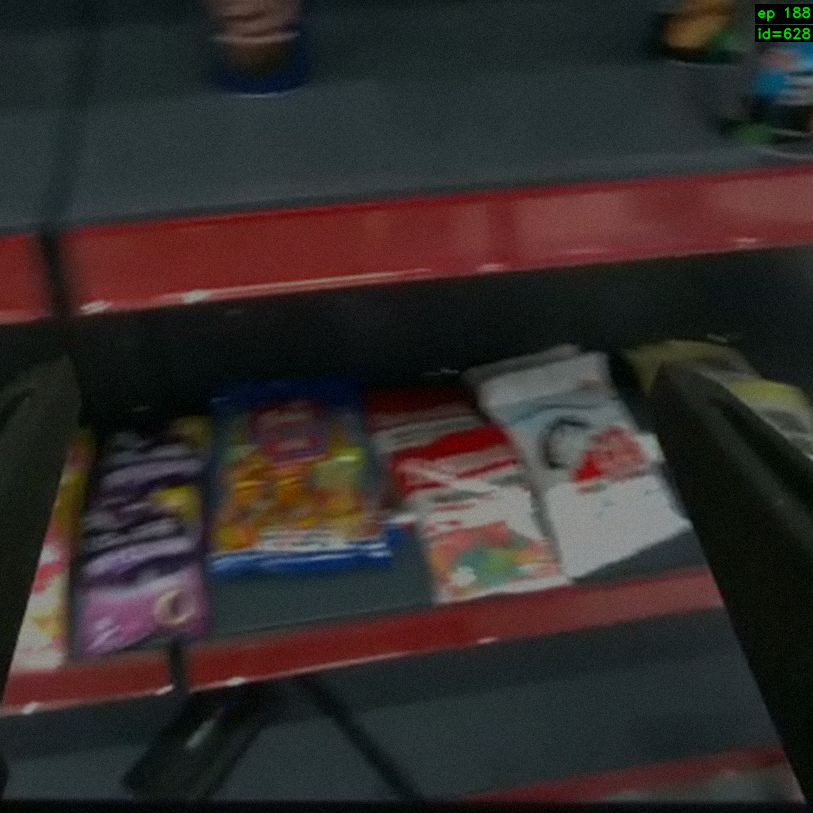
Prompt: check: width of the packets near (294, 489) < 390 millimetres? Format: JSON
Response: {"answer": true}

